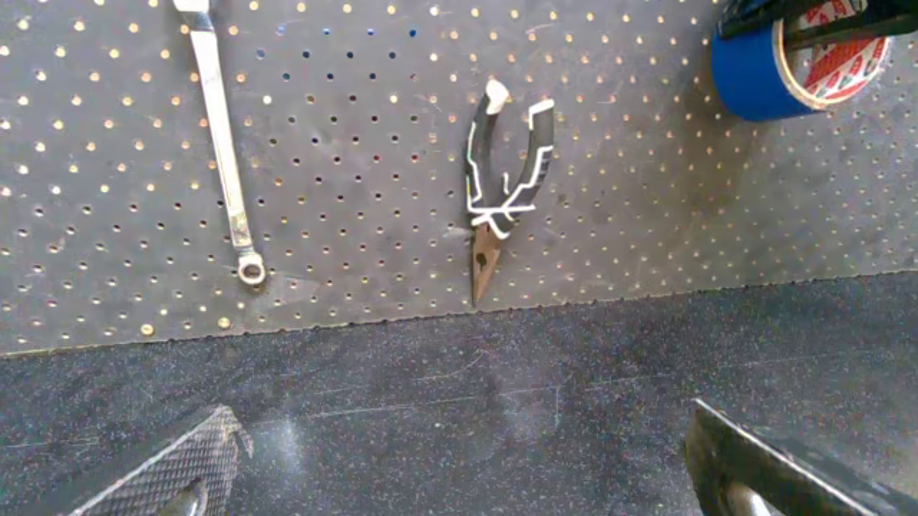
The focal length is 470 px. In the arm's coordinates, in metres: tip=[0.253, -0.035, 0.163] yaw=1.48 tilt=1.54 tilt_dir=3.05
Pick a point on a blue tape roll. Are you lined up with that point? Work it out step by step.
Blue tape roll: pixel (776, 72)
Going straight down, the gripper lands: below the image
Gap right in the image ≈ 0.183 m
Gap up in the image ≈ 0.252 m
Image right, in the arm's axes = (cos(yaw), sin(yaw)) = (cos(1.48), sin(1.48)) = (0.091, 0.996)
Image up, in the arm's axes = (-sin(yaw), cos(yaw)) = (-0.996, 0.091)
Move = gap right * image right + gap up * image up = 0.183 * (0.091, 0.996) + 0.252 * (-0.996, 0.091) = (-0.234, 0.205) m
New position = tip + move = (0.253, -0.035) + (-0.234, 0.205) = (0.019, 0.170) m
Length of the move = sqrt((-0.234)^2 + 0.205^2) = 0.311 m
Lined up (within 0.02 m)? 0.311 >= 0.02, so no
